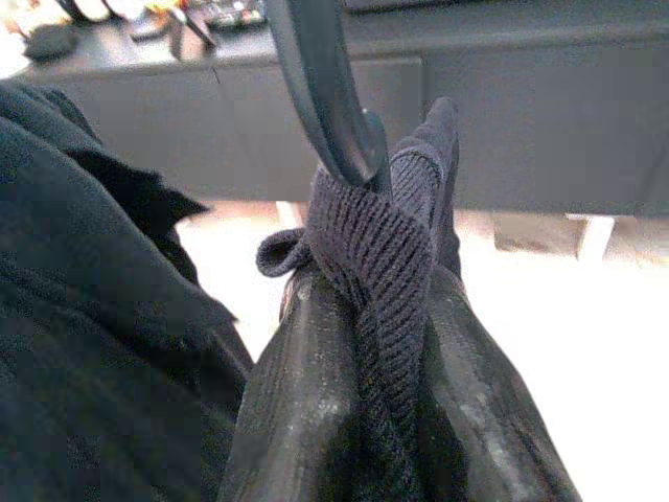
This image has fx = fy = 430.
Question: Tell me the distance between the camera and the point at (573, 243). In cm, please.
Answer: 96.3

Question: does the point at (120, 29) exceed 46 cm in distance from the camera
Answer: yes

Question: Under 5.2 cm from the camera, the point at (348, 315)?
Answer: no

Question: Which sits in front relative to the camera, the point at (223, 132) or the point at (414, 161)?
Answer: point at (414, 161)

Question: the depth at the point at (530, 258)? In cm, please.
Answer: 95.7

